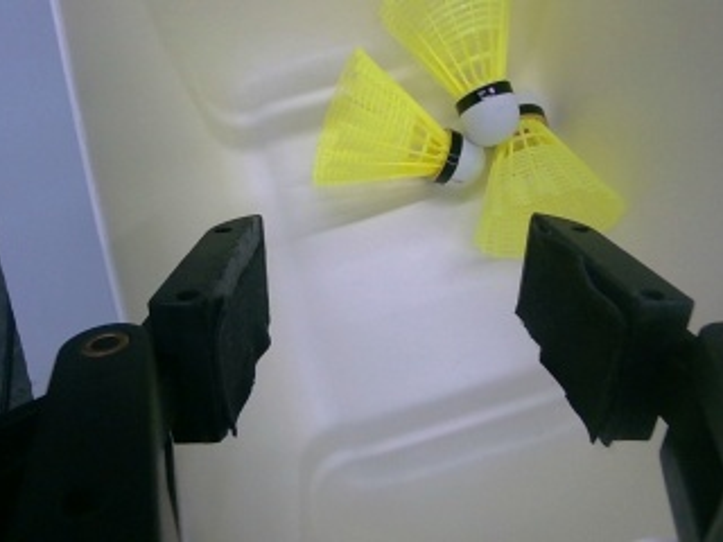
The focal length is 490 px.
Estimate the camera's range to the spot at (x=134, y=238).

120 millimetres

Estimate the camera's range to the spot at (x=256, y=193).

255 millimetres

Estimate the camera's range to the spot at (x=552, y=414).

246 millimetres

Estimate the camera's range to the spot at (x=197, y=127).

235 millimetres

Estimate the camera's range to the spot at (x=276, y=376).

248 millimetres

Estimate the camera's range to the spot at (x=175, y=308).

75 millimetres

